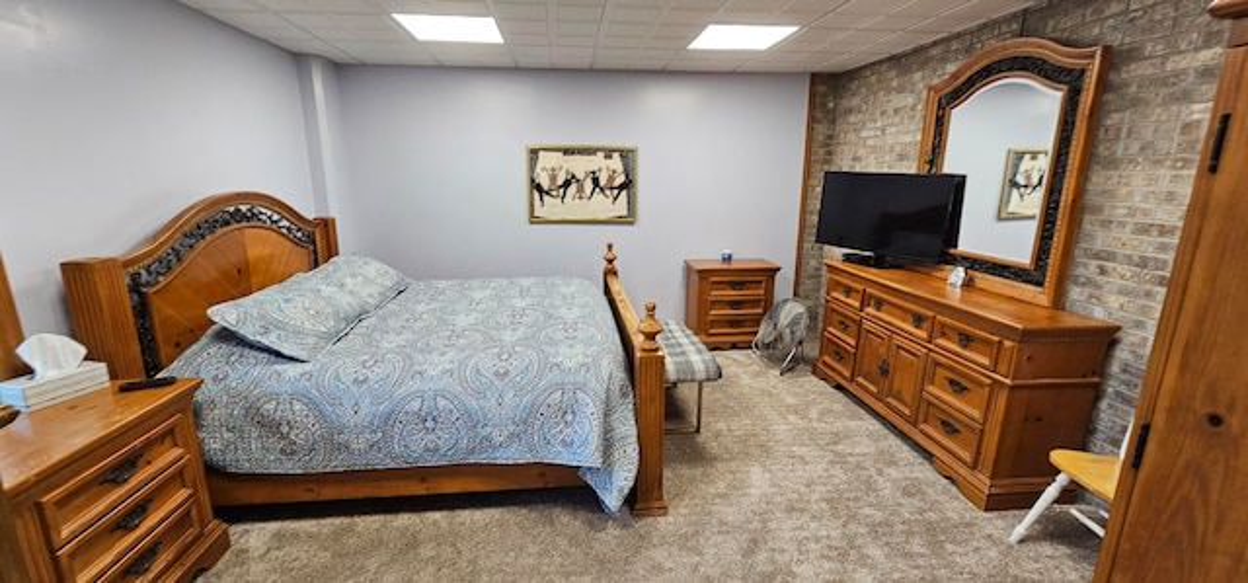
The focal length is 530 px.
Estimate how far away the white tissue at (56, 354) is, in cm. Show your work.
Endpoints: (22, 361), (86, 347)
Physical span ≈ 21.6 cm
Apparent span = √((86 - 22)² + (361 - 347)²) = 66 px
Distance from the camera = focal length · physical span / apparent span = 530 · 21.6 / 66 = 173.5 cm
